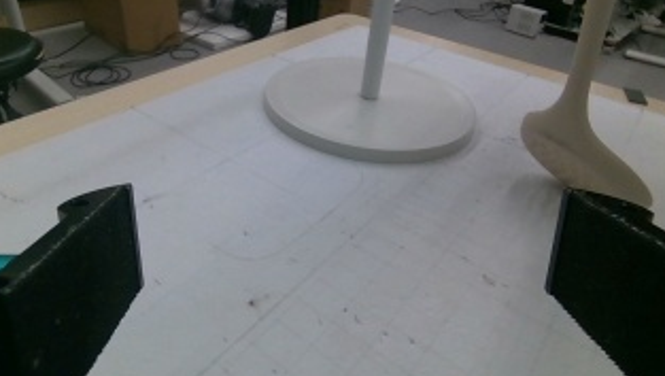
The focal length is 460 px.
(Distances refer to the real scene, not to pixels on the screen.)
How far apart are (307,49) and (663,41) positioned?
3675mm

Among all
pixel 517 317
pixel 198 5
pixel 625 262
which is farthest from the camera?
pixel 198 5

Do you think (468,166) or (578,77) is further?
(468,166)

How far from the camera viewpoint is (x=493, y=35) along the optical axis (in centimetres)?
309.3

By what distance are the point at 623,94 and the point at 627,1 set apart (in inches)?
129.42

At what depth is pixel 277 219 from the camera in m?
0.32

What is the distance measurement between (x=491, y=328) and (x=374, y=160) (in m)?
0.17

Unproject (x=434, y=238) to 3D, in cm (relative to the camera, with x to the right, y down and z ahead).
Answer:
(7.0, 3.5, 32.5)

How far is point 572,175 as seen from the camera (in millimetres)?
371

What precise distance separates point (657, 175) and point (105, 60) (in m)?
2.16

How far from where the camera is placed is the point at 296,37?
2.138 feet

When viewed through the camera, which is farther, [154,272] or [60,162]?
[60,162]

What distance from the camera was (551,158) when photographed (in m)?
0.37

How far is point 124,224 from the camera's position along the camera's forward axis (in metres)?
0.09

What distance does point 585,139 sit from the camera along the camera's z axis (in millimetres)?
351

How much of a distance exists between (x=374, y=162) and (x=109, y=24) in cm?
215.7

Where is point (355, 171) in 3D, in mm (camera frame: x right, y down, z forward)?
(18, -14, 383)

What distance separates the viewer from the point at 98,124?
0.40 m

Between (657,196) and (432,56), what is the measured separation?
1.066ft

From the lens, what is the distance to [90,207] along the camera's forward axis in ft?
0.25

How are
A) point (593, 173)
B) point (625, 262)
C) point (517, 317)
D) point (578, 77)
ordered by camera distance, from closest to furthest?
point (625, 262), point (517, 317), point (578, 77), point (593, 173)

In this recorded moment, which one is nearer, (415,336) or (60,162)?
(415,336)

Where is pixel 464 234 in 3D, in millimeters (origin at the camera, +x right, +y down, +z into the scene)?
(92, 33, 332)
